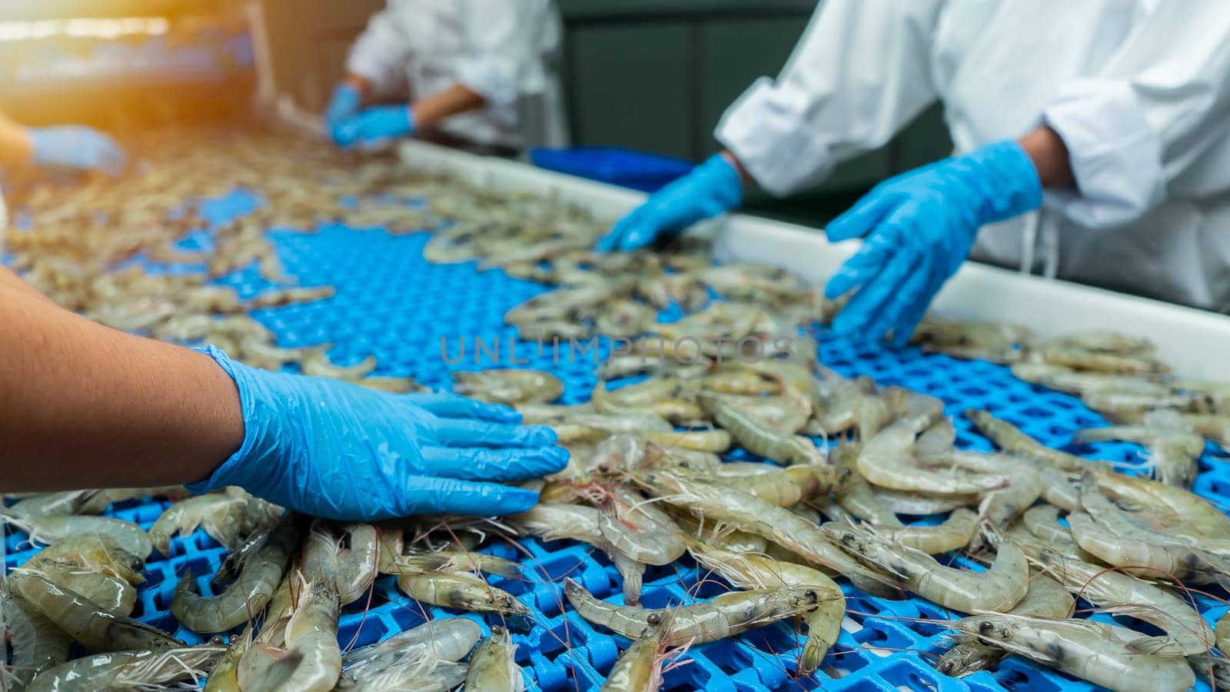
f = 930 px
The estimated depth of the wet glove at (377, 450) from the camera is 23.1 inches.
A string stretched from the raw shrimp at (756, 521) to the wet glove at (377, 450) would measure 9.4 inches.
The longest measurement of the raw shrimp at (756, 521) is around 6.5 inches.
